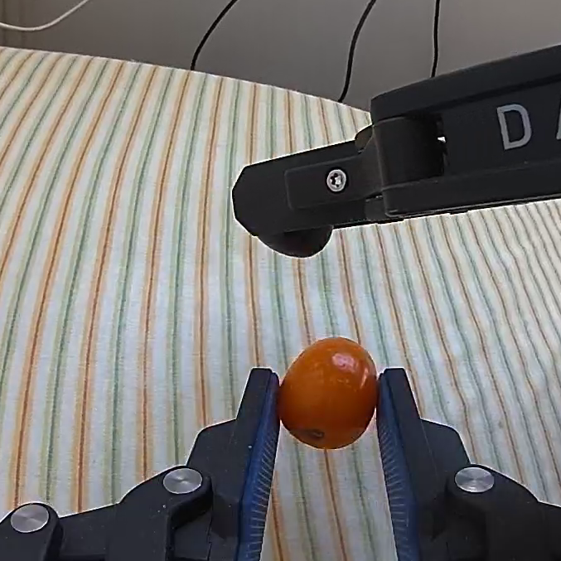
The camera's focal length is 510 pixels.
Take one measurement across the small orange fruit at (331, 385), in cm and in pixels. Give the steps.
Physical size ≈ 2.9 cm
Edge pixels: (311, 447), (347, 338)
Size in the image = √((347 - 311)² + (447 - 338)²) = 115 px
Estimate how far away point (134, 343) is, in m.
0.152
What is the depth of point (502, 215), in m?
0.266
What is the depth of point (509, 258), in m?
0.243
